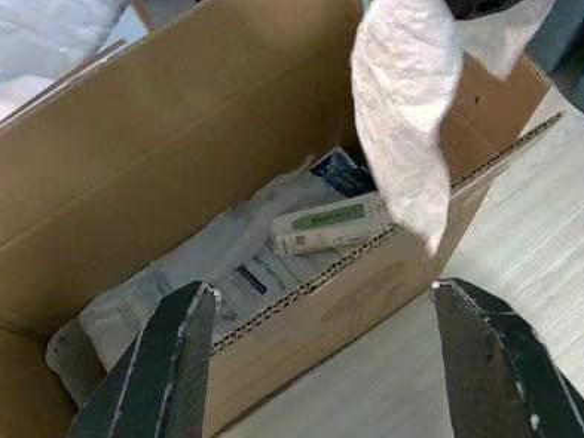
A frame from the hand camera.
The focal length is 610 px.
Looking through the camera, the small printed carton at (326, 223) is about 23.7 in away.
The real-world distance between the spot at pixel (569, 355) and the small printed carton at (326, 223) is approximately 13.4 in.
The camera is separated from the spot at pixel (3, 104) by 36.2 in.
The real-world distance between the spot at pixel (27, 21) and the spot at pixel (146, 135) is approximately 12.3 in.
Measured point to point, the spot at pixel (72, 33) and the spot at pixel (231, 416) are 18.4 in apart.
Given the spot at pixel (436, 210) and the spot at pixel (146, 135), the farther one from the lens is the spot at pixel (146, 135).
